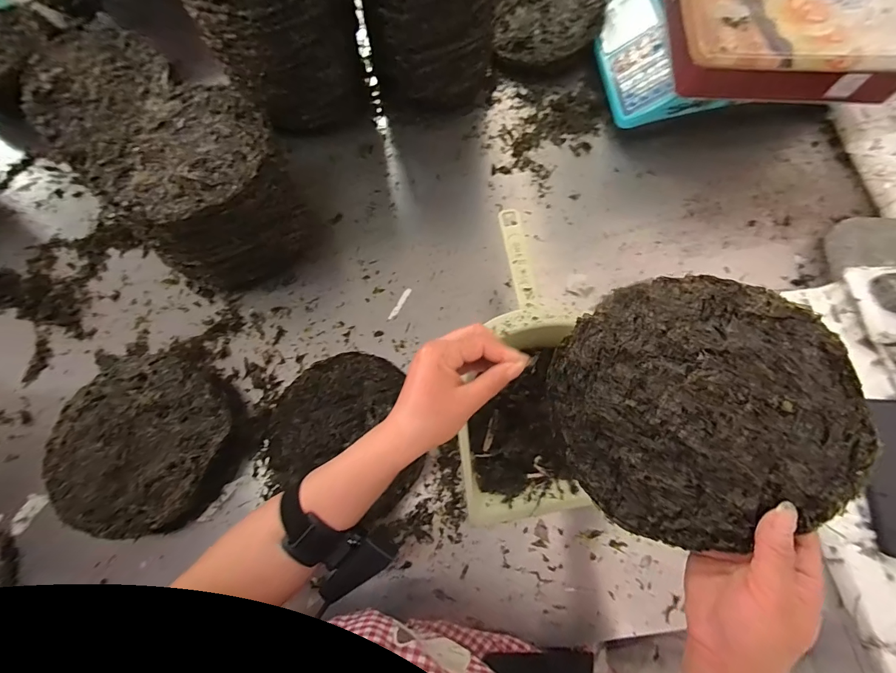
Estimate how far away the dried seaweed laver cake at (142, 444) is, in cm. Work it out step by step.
Opposite edges: (42, 459), (239, 459)
Actual size: about 23.5 cm
Size in pixels = 239 - 42 = 197 px
Focal length: about 400 px
Distance = focal length * actual size / size in pixels = 400 * 23.5 / 197 = 47.7 cm
